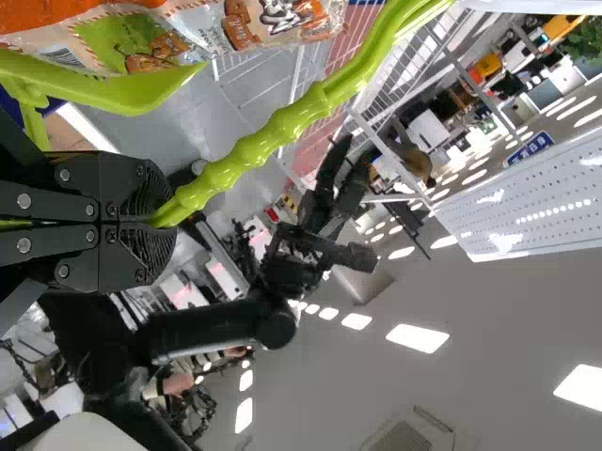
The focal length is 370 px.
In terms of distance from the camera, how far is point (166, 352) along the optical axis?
1.811ft

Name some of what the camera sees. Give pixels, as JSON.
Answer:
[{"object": "green handle", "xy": [274, 136]}]

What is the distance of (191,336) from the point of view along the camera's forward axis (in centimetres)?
55.5

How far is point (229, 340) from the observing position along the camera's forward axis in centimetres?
56.0

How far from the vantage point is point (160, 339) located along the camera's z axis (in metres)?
0.551

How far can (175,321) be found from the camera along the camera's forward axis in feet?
1.853

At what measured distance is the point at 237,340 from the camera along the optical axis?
56.1cm

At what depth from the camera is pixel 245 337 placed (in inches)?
21.99
